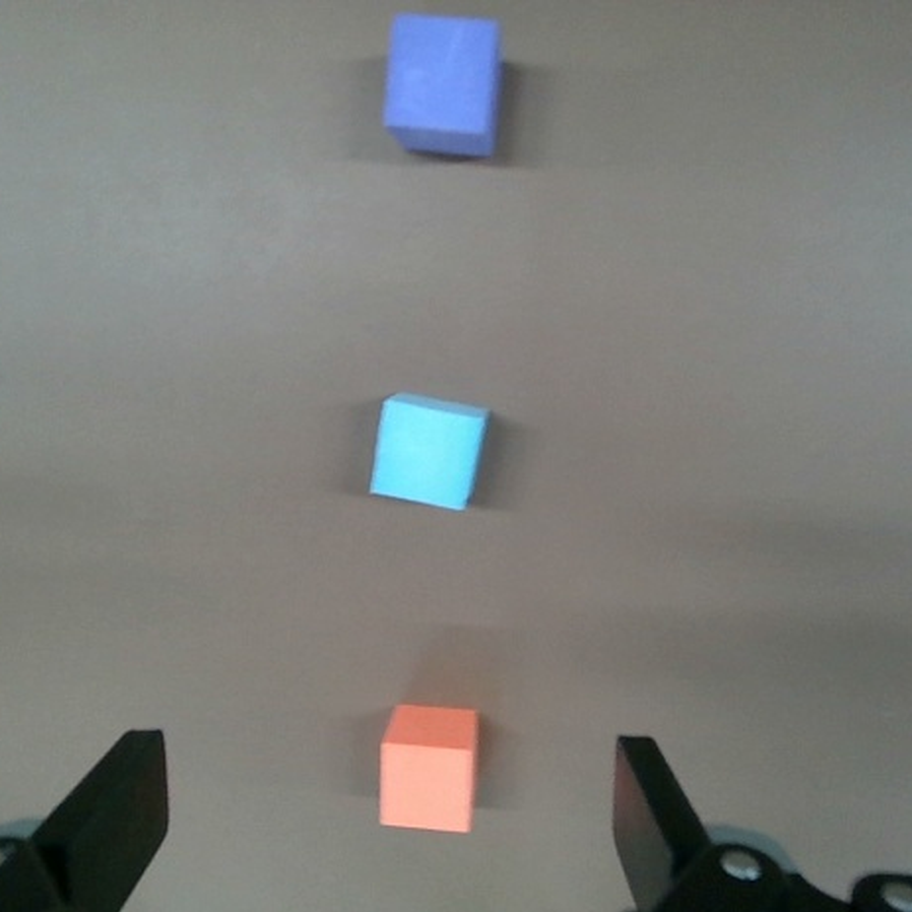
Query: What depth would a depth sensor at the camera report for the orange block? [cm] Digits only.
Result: 52.0
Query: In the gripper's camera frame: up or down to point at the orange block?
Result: down
